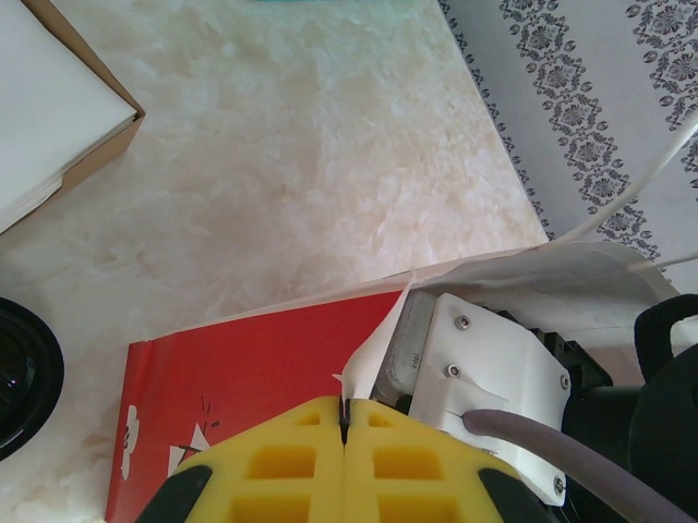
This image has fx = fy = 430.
To line up the gripper with the black round lid at column 29, row 349, which way, right or left, should the black round lid at column 29, row 349 be moved in the camera's view? -> right
If the gripper shifted slightly left, as seen from its camera, would its distance to the black round lid at column 29, row 349 become larger or smaller? -> smaller
If I add a logo on one half, which half keeps it off the part of the brown box at column 69, row 38, right or left? -> right
